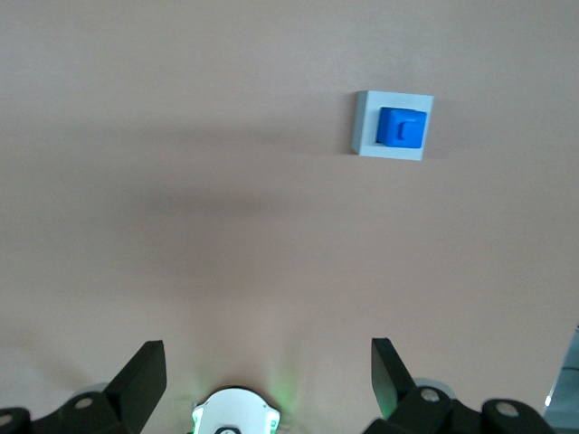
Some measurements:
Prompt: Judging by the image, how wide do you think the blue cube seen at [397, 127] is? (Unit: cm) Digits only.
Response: 4.6

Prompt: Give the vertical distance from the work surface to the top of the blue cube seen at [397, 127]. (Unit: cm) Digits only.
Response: 14.8

